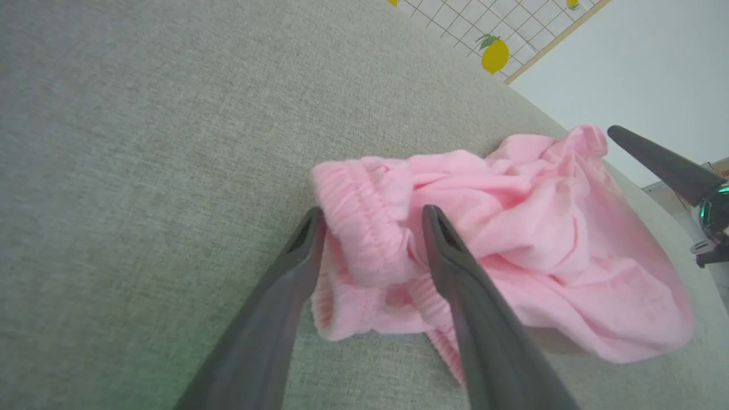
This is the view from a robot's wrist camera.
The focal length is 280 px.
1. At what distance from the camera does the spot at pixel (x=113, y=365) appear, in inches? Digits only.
3.1
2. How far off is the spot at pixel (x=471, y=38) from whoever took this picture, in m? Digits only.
0.701
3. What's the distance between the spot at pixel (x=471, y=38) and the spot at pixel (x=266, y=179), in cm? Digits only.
76.6
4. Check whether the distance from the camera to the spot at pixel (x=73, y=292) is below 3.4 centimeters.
No.
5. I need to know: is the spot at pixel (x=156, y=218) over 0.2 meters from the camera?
No.
